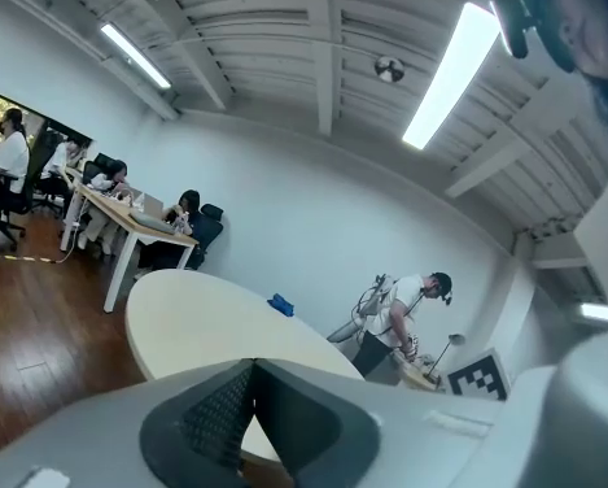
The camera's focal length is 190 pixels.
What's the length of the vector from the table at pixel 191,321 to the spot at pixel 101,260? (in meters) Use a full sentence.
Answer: The segment joining the table at pixel 191,321 and the spot at pixel 101,260 has a length of 1.98 m.
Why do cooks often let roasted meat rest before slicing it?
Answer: Resting helps the meat hold on to its juices when it is cut.
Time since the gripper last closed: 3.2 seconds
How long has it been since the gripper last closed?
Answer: It has been 3.2 seconds since the gripper last closed.
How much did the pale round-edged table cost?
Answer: Can't tell from the photo.
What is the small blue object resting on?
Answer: The small blue object is resting on the pale round-edged table.
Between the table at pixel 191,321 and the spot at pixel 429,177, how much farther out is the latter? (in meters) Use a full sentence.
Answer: The depth gap between the table at pixel 191,321 and the farther spot at pixel 429,177 is 1.57 m.
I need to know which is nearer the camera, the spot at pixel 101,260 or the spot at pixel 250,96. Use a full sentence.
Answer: Weighing the spot at pixel 101,260 against the spot at pixel 250,96 for camera distance, the nearer is the spot at pixel 101,260.
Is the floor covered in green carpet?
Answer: No, it's brown wood.
